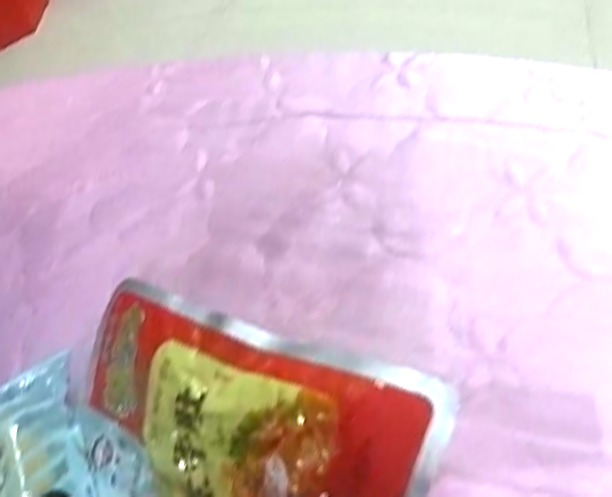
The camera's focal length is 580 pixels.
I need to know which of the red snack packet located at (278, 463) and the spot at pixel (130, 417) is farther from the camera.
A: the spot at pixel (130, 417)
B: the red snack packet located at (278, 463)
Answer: A: the spot at pixel (130, 417)
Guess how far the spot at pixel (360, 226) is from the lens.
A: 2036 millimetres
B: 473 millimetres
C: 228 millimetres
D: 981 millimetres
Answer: C: 228 millimetres
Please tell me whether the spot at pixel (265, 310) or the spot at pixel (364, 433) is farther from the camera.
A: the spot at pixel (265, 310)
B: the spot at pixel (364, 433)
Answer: A: the spot at pixel (265, 310)
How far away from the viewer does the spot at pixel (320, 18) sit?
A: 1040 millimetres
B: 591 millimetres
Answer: A: 1040 millimetres
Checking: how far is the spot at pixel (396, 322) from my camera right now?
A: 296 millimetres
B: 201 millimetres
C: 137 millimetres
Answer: B: 201 millimetres
